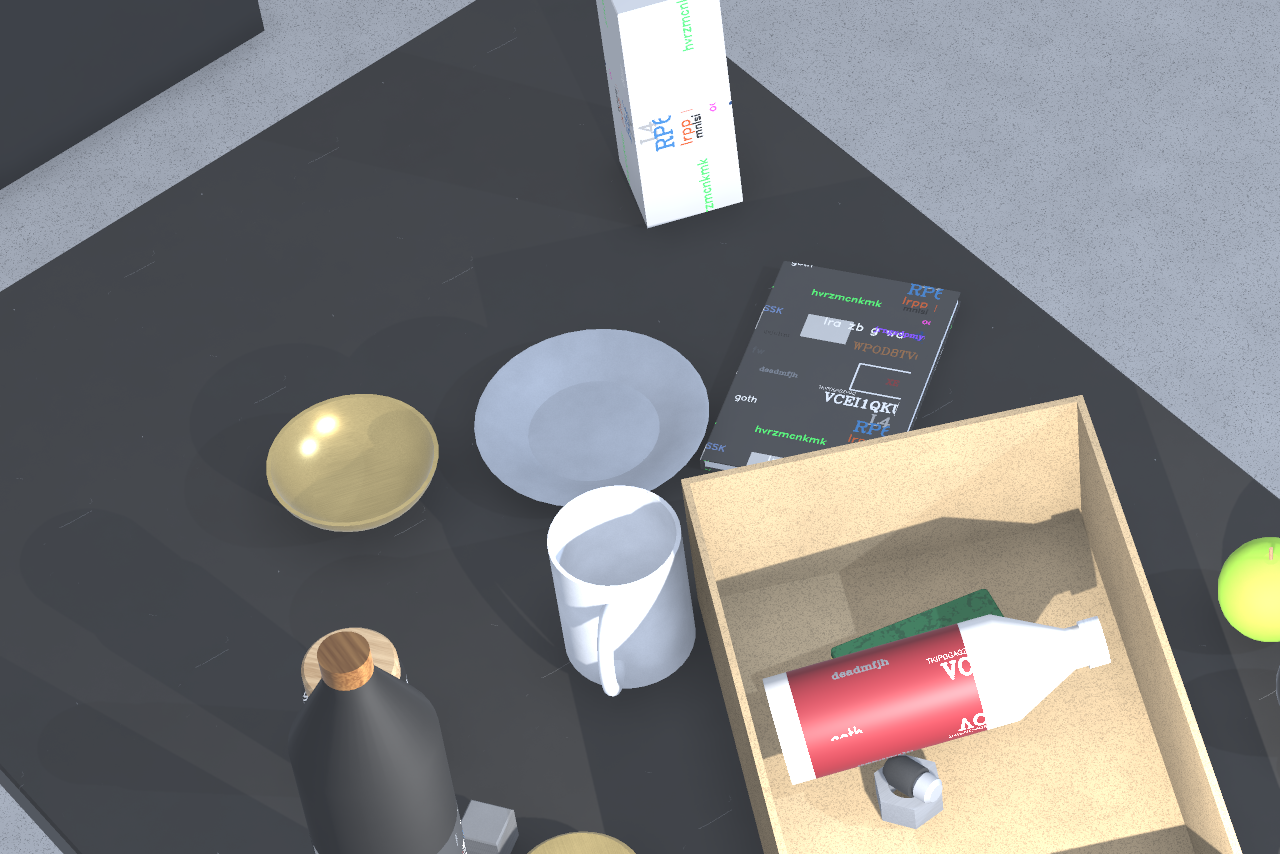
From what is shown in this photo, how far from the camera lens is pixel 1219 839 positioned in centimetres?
265.1

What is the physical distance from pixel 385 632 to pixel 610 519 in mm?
172

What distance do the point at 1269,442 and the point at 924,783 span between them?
59.43 inches

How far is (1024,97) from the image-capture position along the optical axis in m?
4.530

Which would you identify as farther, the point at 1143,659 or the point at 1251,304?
the point at 1251,304

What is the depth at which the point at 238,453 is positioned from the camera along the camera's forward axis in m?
3.052

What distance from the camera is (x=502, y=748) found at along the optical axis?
2.865 meters

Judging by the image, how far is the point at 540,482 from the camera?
2993mm

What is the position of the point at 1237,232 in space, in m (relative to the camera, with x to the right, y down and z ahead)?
(0.580, -0.189, 4.381)

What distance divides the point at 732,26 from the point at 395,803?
2.176 m

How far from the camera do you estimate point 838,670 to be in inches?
108.26

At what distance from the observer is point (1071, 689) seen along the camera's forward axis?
284.8 cm

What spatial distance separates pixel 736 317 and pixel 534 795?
1.371 ft

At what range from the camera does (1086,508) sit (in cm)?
290.5

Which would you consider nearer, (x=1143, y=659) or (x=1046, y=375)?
(x=1143, y=659)

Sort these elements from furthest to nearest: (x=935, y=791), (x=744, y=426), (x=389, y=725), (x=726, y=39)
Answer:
1. (x=726, y=39)
2. (x=744, y=426)
3. (x=935, y=791)
4. (x=389, y=725)

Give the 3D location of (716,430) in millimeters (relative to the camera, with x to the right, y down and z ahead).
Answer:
(51, 2, 3010)
